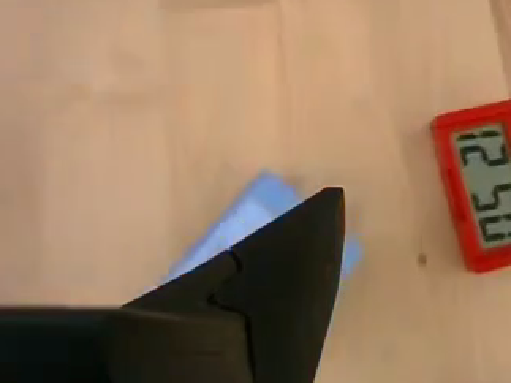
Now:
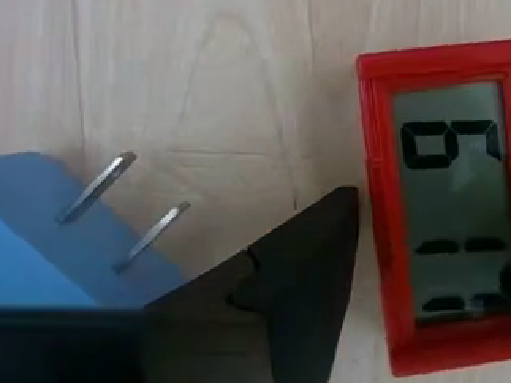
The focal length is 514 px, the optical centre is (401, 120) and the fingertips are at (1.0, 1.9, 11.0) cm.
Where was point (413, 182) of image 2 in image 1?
[469, 176]
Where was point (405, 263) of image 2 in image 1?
[472, 217]
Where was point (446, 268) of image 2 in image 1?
[493, 218]
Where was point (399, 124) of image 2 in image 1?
[458, 147]
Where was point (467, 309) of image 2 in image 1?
[506, 238]
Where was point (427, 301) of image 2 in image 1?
[487, 236]
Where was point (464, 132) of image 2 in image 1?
[489, 149]
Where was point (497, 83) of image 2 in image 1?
[501, 123]
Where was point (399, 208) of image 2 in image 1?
[464, 189]
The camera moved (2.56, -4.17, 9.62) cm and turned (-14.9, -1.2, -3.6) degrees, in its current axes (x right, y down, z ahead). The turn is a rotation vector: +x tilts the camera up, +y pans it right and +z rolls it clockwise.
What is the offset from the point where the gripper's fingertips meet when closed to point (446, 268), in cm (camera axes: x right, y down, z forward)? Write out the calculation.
Same point in image 1: (493, 218)
Lens distortion: small
Corrected for the turn = (493, 218) rotated by (14.9, 1.2, 3.6) degrees = (500, 89)
Parallax in y = 89 − 268 = -179 px
Pixels from centre = 89 − 120 = -31 px
Depth = (focal length × move down − pixels from centre × move ahead) / parallax = (514 × (-4.17) − (-31) × 9.62) / (-179) = (-2143.38 − (-298.22)) / (-179) = -1845.16 / (-179) = 10.3 cm
Right of the camera = (x − centre x) × depth / focal length = (446 − 401) × 10.3 / 514 = 0.9 cm
Down from the camera = (y − centre y) × depth / focal length = (268 − 120) × 10.3 / 514 = 3.0 cm
From the fingertips = (right, down, depth) − fingertips = (0.9, 3.0, 10.3) − (1.0, 1.9, 11.0) = (-0.1, 1.1, -0.7) cm
Between the fingers? yes
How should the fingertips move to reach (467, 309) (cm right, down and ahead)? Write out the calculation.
Same point in image 1: (506, 238)
Lens distortion: small
Corrected for the turn = (506, 238) rotated by (14.9, 1.2, 3.6) degrees = (511, 109)
Parallax in y = 109 − 309 = -200 px
Pixels from centre = 109 − 120 = -11 px
Depth = (focal length × move down − pixels from centre × move ahead) / parallax = (514 × (-4.17) − (-11) × 9.62) / (-200) = (-2143.38 − (-105.82)) / (-200) = -2037.56 / (-200) = 10.2 cm
Right of the camera = (x − centre x) × depth / focal length = (467 − 401) × 10.2 / 514 = 1.3 cm
Down from the camera = (y − centre y) × depth / focal length = (309 − 120) × 10.2 / 514 = 3.8 cm
From the fingertips = (right, down, depth) − fingertips = (1.3, 3.8, 10.2) − (1.0, 1.9, 11.0) = (0.3, 1.9, -0.8) cm
Between the fingers? maybe
